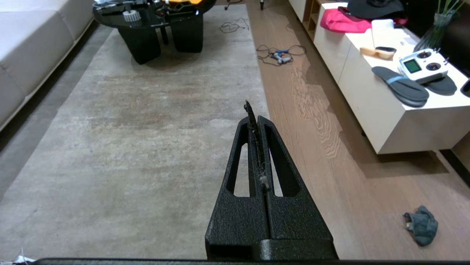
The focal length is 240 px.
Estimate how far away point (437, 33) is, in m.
1.103
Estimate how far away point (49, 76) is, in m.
1.895
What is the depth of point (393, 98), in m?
1.001
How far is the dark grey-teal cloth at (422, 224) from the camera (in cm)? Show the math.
True size ≈ 11.3 cm
Endpoints: (412, 232), (433, 216)
Apparent size = sqrt((433 - 412)^2 + (232 - 216)^2) = 26 px
Depth = focal length * true size / apparent size = 240 * 11.3 / 26 = 104.3 cm
